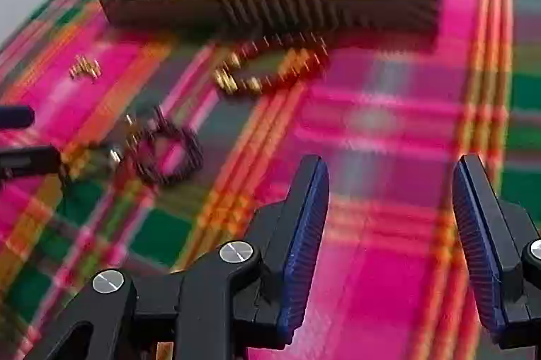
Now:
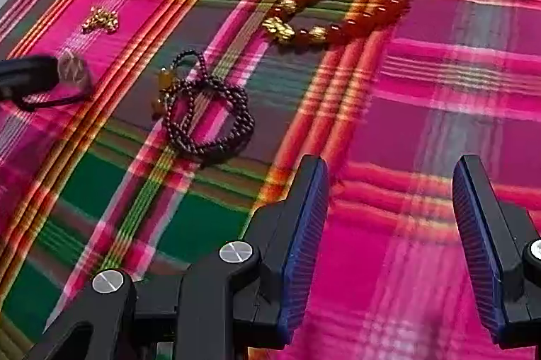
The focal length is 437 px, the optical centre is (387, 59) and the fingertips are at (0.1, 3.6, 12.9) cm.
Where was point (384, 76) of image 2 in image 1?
[304, 121]
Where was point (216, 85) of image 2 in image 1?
[173, 129]
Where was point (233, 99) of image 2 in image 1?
[187, 139]
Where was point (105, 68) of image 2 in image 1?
[89, 110]
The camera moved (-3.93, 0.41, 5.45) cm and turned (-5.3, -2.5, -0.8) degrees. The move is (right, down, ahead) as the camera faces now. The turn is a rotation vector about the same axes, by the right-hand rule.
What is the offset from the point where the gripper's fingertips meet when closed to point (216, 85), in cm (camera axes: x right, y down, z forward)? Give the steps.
Same point in image 1: (173, 129)
Lens distortion: too large to triangulate
Depth ~ 22.0 cm
Right of the camera ~ -9.1 cm
Down from the camera ~ 1.4 cm
From the fingertips = (right, down, depth) - fingertips = (-9.1, 1.4, 22.0) - (0.1, 3.6, 12.9) = (-9.2, -2.2, 9.1) cm
Between the fingers? no
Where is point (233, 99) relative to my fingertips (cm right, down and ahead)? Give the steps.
Same point in image 1: (187, 139)
Lens distortion: too large to triangulate
Depth ~ 21.2 cm
Right of the camera ~ -7.8 cm
Down from the camera ~ 2.0 cm
From the fingertips = (right, down, depth) - fingertips = (-7.8, 2.0, 21.2) - (0.1, 3.6, 12.9) = (-7.9, -1.6, 8.3) cm
Between the fingers? no
